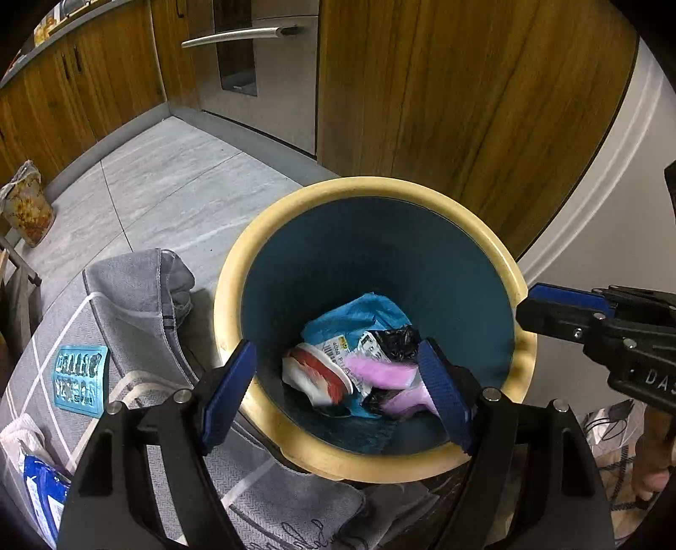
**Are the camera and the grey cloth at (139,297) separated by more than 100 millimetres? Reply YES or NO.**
YES

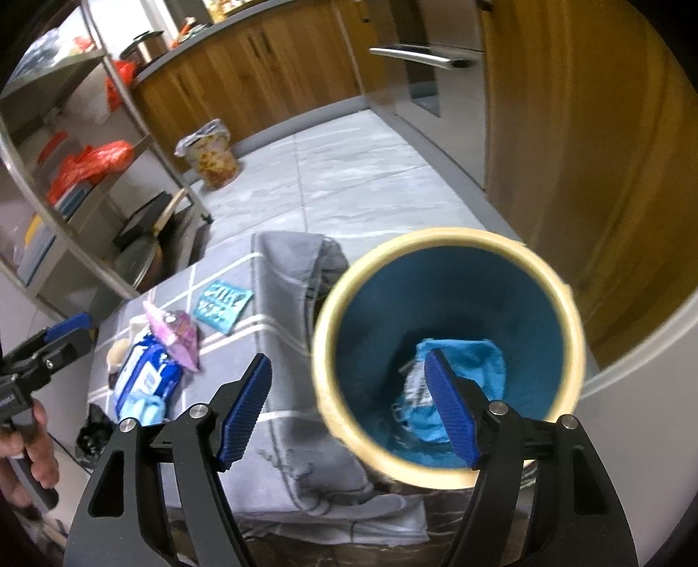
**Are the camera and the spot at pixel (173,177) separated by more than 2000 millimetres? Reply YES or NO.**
NO

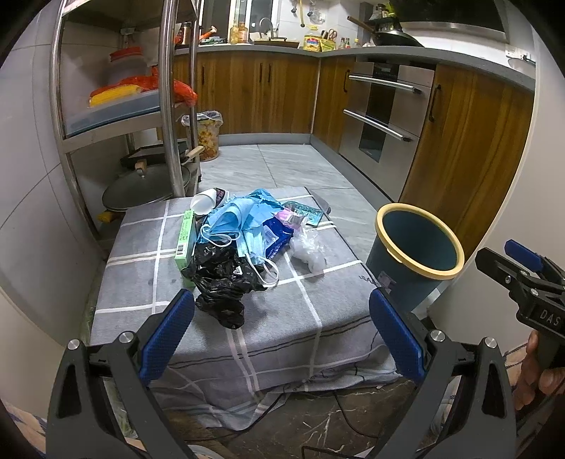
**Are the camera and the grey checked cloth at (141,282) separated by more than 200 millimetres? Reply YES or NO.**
YES

